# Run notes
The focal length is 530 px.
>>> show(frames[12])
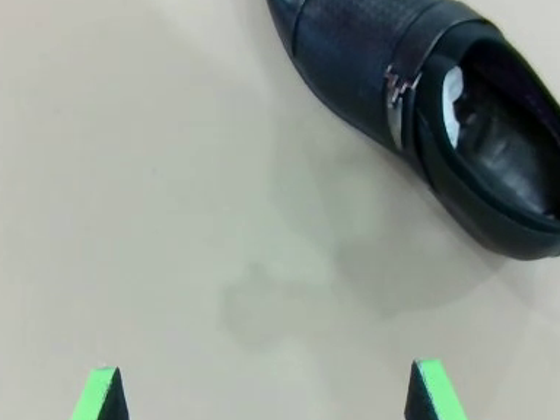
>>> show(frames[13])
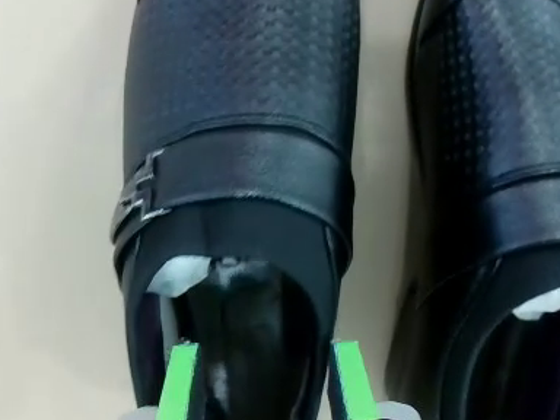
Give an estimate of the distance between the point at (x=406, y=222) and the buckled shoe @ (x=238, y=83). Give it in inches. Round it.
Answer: 5 inches
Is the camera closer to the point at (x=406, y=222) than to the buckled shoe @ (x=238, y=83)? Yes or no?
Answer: no
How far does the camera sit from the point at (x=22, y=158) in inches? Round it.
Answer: 9 inches
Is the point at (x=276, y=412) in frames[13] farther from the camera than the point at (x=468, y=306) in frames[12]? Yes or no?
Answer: no
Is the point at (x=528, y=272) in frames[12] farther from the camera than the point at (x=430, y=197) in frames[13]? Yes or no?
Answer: yes
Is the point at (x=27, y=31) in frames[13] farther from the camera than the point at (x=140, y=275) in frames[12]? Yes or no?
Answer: no
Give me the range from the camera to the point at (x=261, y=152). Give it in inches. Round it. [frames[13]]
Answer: 6 inches
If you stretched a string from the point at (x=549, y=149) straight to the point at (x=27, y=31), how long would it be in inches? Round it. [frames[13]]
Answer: 9 inches
